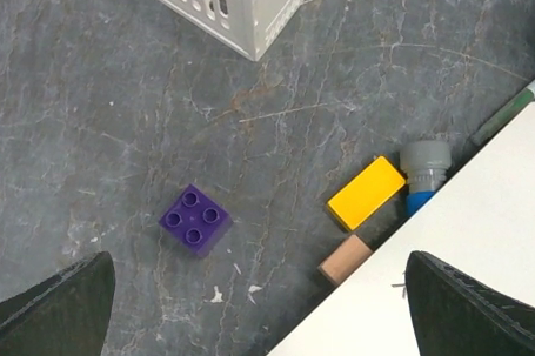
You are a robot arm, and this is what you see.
1. Picture this frame reflected across its horizontal center line. On which side of the small purple brick near x=196, y=219, left or right, does the yellow brick near x=380, y=180 land?
right
2. If the image were flipped only top to bottom, which side of the yellow brick near x=380, y=180 would the small purple brick near x=196, y=219 be on, right or left?
left
